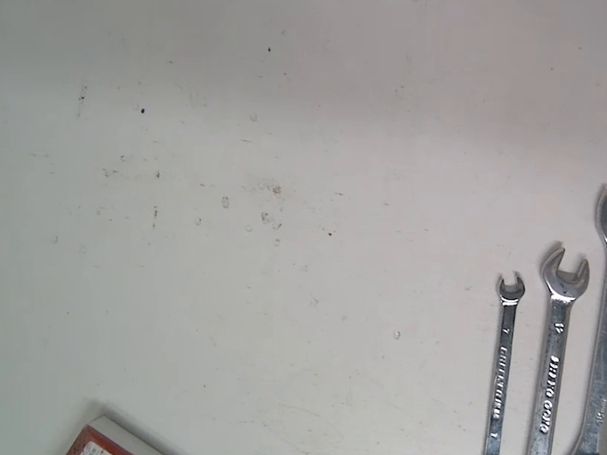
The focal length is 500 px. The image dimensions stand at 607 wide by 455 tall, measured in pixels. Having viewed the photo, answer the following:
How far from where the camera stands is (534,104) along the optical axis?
260 millimetres

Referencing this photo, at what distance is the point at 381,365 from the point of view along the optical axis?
27.0 centimetres

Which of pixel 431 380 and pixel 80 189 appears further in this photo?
pixel 80 189

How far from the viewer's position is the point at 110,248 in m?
0.299

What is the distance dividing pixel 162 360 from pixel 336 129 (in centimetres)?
14.8

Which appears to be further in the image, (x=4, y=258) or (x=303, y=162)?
(x=4, y=258)

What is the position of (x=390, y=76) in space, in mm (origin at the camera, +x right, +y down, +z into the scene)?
(49, -77, 276)

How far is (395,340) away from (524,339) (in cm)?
7.2

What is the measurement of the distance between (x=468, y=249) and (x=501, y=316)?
4.0 cm

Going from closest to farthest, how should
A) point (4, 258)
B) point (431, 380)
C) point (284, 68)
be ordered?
point (431, 380) → point (284, 68) → point (4, 258)

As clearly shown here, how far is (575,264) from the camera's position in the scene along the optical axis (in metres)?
0.252

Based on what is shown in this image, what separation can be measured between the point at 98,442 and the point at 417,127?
22.1 cm

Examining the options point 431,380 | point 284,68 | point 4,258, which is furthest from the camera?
point 4,258

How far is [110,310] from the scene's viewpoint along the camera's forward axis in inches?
11.72

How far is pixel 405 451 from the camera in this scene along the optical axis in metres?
0.266

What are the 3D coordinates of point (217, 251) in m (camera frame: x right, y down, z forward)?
(-0.041, 0.013, 0.289)

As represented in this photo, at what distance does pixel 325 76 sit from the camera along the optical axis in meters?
0.282

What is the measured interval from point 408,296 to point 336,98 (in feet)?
0.355

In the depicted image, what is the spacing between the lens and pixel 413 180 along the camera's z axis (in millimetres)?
271

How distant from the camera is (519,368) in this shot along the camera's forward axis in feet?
0.839

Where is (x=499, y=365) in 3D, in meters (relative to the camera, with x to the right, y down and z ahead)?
(0.108, 0.072, 0.258)

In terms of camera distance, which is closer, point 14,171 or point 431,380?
point 431,380
